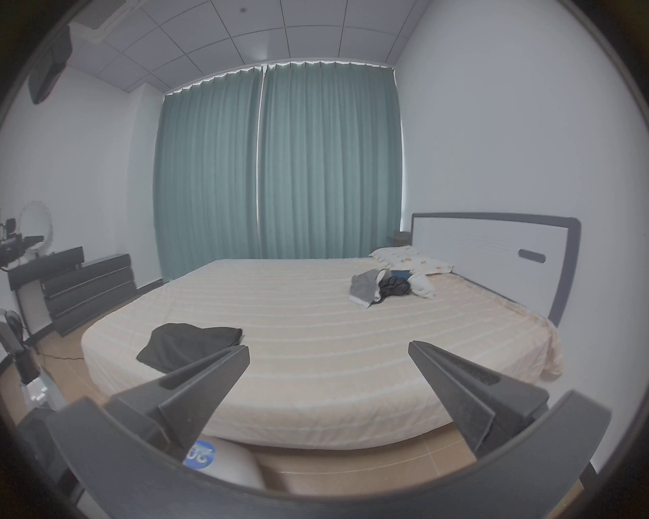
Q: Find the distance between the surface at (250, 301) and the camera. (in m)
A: Approx. 0.796 m
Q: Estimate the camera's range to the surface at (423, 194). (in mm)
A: Approx. 1504 mm
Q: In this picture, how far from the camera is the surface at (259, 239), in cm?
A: Approx. 199.7 cm
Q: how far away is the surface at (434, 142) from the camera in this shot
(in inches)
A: Approx. 47.0 in
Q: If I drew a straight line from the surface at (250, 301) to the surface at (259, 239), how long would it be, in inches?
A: Approx. 53.0 in
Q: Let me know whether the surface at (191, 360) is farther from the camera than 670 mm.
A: No
